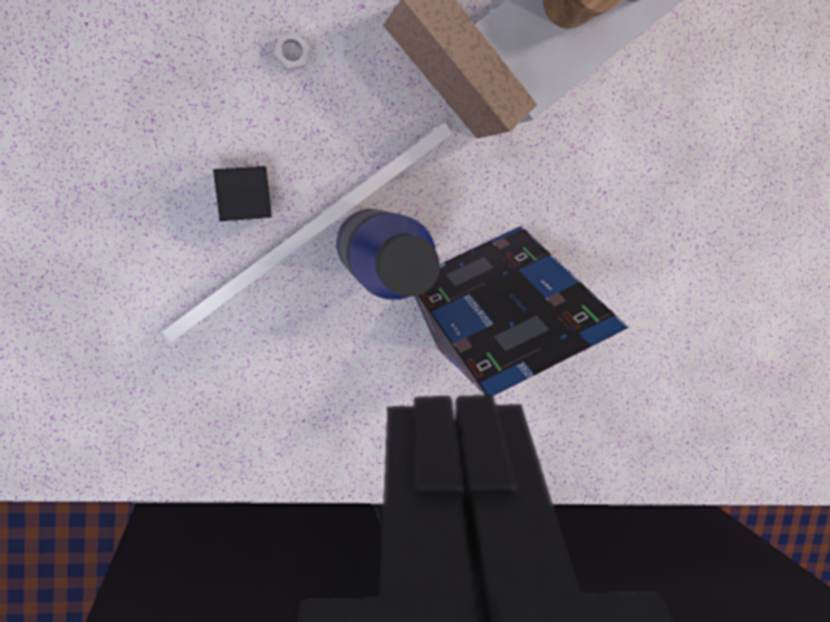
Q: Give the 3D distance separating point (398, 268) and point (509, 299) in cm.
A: 11.5 cm
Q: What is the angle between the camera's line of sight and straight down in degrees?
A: 16°
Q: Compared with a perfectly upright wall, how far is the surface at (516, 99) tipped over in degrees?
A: 90°
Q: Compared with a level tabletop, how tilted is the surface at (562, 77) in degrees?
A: 0°
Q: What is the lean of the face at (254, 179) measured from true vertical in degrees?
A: 90°
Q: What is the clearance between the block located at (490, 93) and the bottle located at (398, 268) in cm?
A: 7.8 cm
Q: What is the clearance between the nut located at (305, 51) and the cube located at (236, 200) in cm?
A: 6.1 cm
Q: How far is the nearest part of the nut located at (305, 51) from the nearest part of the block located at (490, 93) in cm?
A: 5.0 cm
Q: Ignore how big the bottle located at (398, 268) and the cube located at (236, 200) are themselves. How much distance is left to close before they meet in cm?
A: 4.3 cm
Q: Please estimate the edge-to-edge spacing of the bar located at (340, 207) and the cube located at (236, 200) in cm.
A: 1.7 cm
